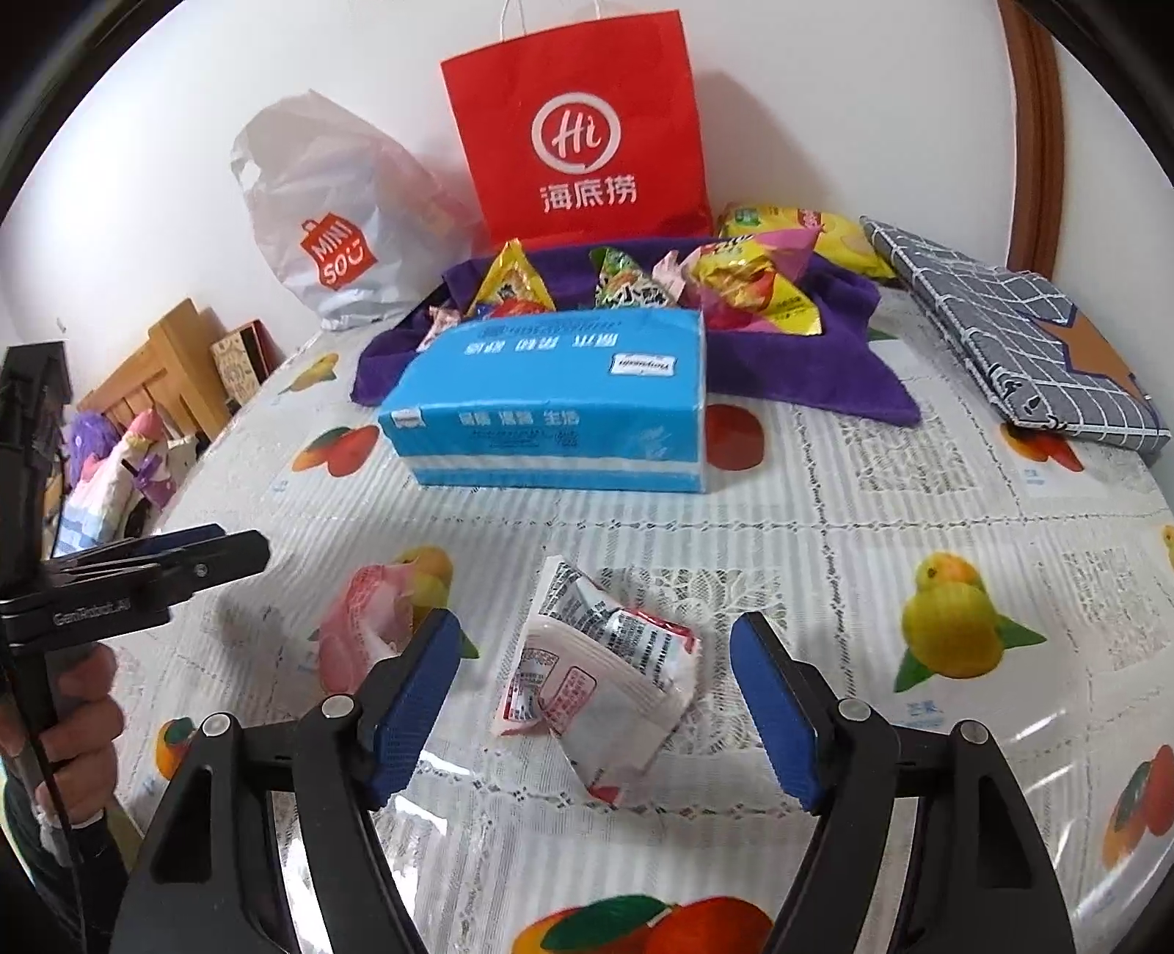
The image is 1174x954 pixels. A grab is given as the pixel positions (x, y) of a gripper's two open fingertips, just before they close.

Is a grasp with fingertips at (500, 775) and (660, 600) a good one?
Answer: Yes

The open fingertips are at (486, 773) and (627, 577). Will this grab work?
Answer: Yes

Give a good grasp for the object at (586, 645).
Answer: [[533, 769], [617, 582]]

